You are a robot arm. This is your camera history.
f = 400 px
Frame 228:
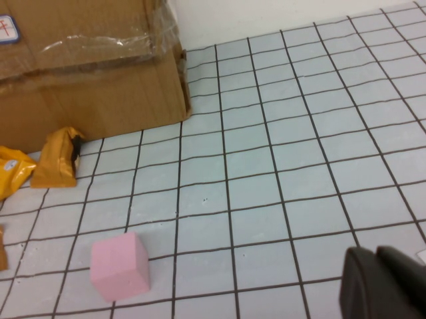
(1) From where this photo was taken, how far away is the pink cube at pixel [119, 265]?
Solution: About 321 millimetres from the camera.
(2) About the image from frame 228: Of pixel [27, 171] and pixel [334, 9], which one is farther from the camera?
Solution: It's pixel [334, 9].
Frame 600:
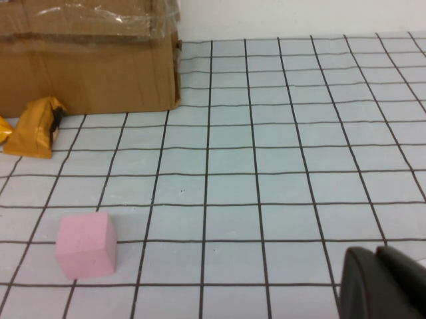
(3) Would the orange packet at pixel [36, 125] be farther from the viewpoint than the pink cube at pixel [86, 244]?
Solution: yes
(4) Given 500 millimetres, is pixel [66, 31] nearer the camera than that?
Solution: yes
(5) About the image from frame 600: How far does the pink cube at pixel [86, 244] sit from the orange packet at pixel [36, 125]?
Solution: 169 millimetres or so.
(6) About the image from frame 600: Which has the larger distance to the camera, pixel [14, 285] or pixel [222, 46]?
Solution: It's pixel [222, 46].
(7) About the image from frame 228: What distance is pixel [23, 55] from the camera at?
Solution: It's roughly 397 millimetres from the lens.
